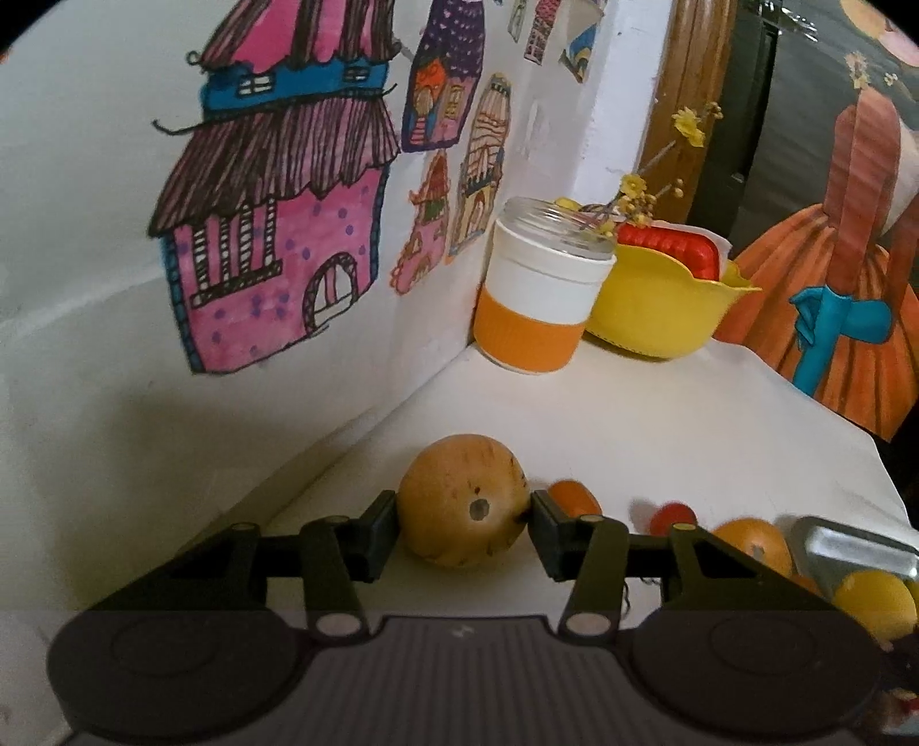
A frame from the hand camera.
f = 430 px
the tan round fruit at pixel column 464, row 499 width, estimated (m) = 0.047
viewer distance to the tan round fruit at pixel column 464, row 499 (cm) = 13.7
